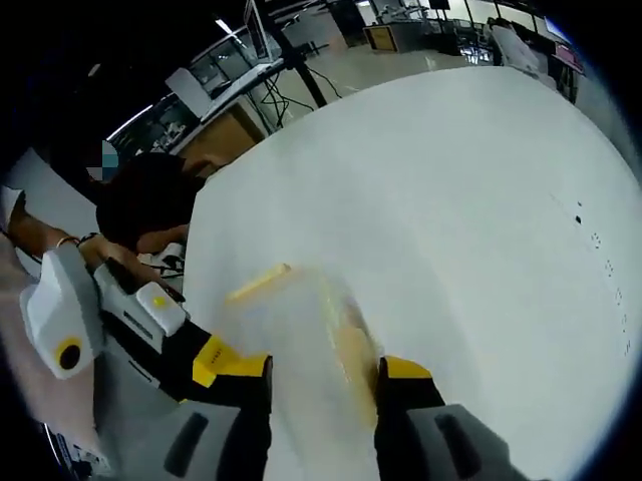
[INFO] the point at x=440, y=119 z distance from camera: 0.250 meters
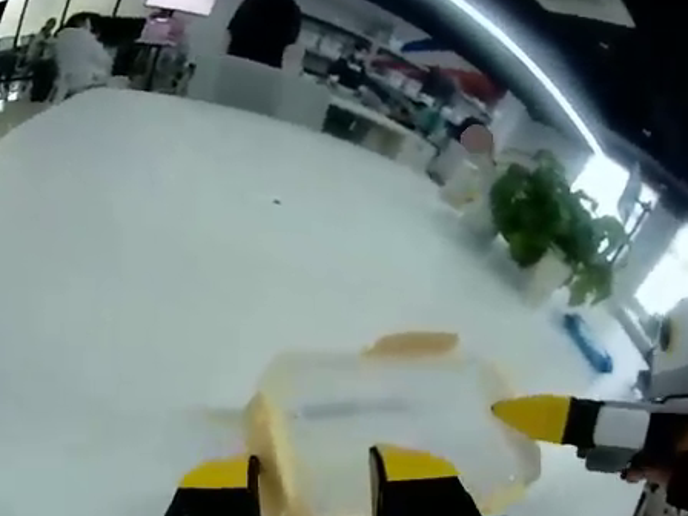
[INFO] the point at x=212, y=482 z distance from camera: 0.071 meters
